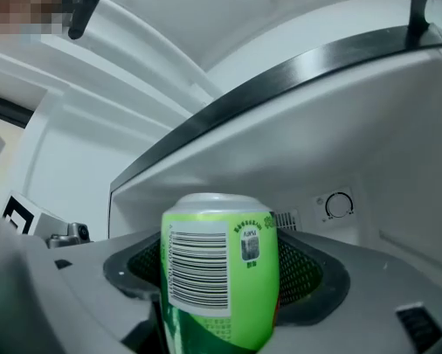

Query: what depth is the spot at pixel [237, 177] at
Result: 0.111 m
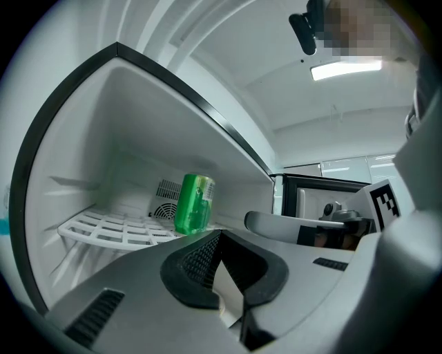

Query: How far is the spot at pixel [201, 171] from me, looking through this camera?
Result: 0.272 m
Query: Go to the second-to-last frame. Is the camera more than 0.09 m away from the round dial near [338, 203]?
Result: yep
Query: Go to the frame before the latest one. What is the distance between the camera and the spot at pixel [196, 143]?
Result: 0.070 m
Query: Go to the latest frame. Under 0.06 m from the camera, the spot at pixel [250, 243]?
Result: nope
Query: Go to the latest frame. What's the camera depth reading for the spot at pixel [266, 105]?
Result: 1.942 m
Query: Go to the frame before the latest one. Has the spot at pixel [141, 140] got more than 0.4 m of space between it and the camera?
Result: yep
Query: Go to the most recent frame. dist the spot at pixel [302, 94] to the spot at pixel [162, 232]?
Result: 2.727 m
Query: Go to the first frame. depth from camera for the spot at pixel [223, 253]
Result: 0.066 m
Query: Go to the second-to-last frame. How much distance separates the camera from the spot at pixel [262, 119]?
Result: 0.050 m
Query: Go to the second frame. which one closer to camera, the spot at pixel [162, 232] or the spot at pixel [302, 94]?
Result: the spot at pixel [162, 232]
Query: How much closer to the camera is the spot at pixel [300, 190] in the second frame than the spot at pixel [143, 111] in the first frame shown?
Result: 0.669 m
